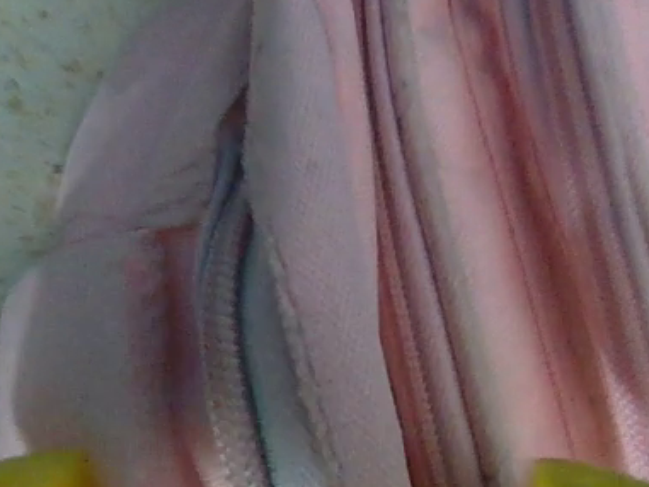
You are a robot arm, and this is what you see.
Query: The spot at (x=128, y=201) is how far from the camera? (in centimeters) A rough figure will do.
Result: 12 centimeters
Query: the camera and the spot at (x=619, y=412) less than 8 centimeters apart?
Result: no
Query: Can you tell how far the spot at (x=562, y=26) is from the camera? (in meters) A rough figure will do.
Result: 0.13 meters
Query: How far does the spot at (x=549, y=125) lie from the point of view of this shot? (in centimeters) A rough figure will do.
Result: 13 centimeters
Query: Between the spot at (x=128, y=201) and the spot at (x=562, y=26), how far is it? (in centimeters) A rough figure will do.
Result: 9 centimeters
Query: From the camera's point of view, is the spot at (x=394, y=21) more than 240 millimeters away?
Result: no
